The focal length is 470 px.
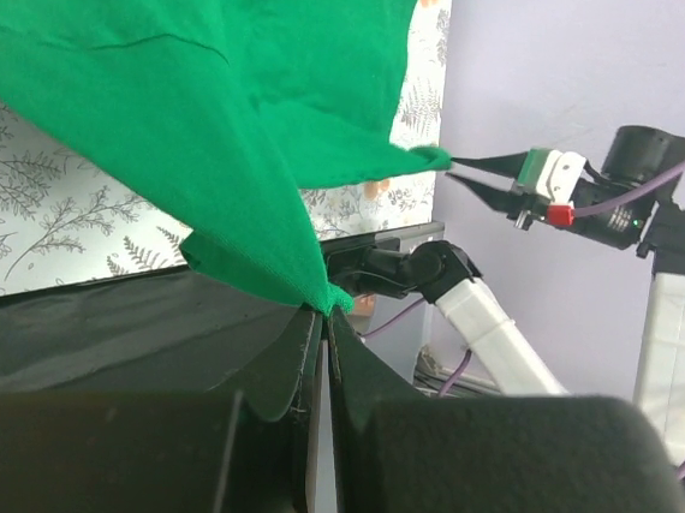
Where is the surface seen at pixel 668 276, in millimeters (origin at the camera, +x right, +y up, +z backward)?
(308, -19, -451)

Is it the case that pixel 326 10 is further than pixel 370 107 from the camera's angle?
No

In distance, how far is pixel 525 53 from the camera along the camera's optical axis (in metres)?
0.77

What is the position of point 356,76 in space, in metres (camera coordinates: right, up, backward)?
(0.016, 0.212, -0.556)

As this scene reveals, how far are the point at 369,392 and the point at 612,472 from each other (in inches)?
2.01

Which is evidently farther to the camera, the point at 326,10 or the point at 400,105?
the point at 400,105

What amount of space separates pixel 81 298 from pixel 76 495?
334 millimetres

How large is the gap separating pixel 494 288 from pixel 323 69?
52.7 cm

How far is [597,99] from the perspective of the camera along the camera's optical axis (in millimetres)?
730

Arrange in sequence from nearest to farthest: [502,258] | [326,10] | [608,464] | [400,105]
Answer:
1. [608,464]
2. [326,10]
3. [400,105]
4. [502,258]

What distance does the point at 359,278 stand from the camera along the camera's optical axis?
0.63 meters

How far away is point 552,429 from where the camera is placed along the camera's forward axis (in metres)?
0.03

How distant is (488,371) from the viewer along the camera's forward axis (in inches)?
21.31

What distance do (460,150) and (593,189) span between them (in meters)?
0.38

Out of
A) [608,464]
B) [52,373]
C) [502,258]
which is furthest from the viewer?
[502,258]

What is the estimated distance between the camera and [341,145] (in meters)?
0.55

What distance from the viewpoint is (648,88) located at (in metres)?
0.70

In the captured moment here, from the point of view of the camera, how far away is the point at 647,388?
0.46 meters

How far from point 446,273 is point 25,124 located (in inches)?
17.24

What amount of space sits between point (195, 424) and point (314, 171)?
1.563ft

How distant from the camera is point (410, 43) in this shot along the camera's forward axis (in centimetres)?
67.7

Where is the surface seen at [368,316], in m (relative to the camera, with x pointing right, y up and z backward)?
(0.037, -0.088, -0.691)

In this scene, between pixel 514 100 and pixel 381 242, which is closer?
pixel 381 242
